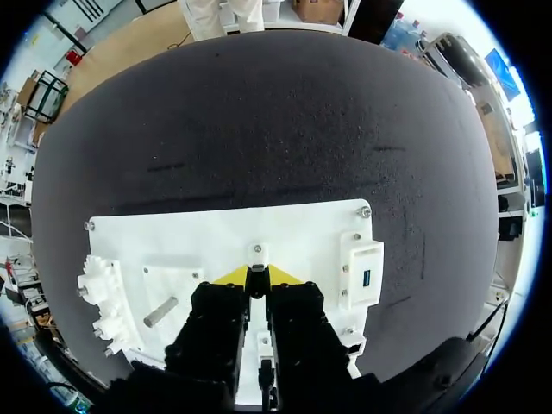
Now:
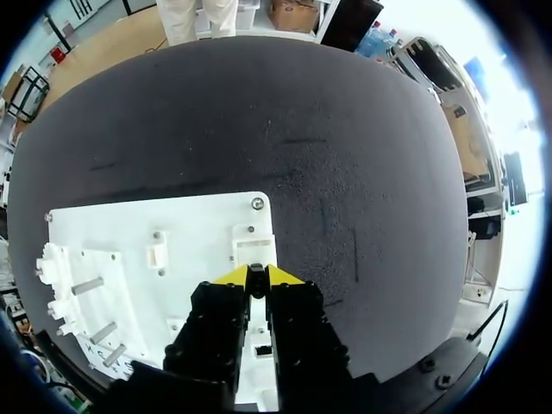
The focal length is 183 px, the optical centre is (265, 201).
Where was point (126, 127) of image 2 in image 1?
[193, 121]
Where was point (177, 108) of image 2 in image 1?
[259, 103]
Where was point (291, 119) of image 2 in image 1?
[377, 126]
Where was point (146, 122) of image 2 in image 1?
[221, 116]
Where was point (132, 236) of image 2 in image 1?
[218, 250]
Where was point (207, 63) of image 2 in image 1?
[280, 56]
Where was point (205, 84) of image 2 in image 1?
[286, 80]
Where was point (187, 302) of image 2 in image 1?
hidden
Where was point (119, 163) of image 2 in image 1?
[189, 163]
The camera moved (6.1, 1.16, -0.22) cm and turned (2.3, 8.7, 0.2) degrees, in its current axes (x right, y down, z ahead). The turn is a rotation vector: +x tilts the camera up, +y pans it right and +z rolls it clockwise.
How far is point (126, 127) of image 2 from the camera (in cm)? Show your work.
Match in image 1: (193, 121)
Lens distortion: too large to triangulate
Depth by eye: about 14.2 cm
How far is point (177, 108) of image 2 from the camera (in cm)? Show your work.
Match in image 1: (259, 103)
Lens distortion: too large to triangulate
Depth by eye: about 15.2 cm
